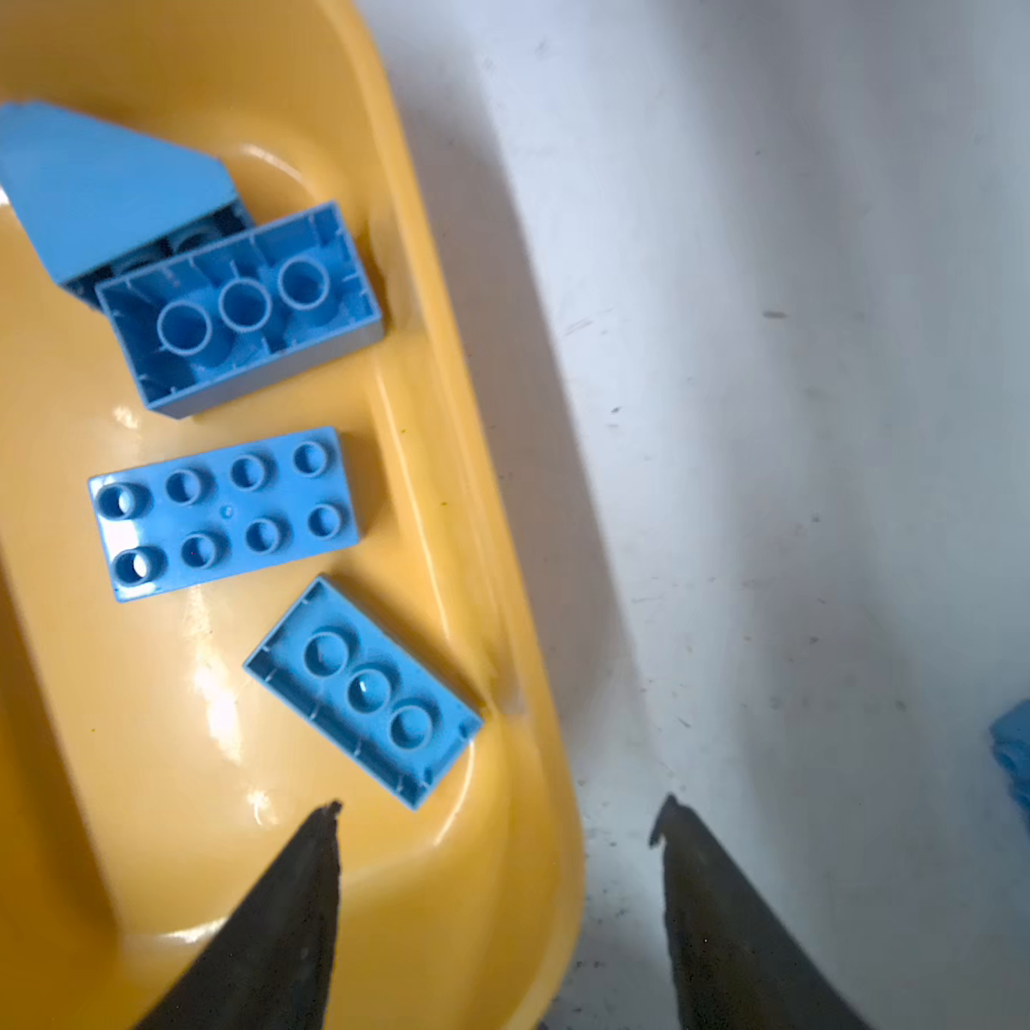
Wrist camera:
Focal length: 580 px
How much does the blue rectangular plastic brick at pixel (332, 663) measure along its longest side?
Answer: 6.5 cm
what is distance of the blue rectangular plastic brick at pixel (332, 663) to the camera
Answer: 17.2 cm
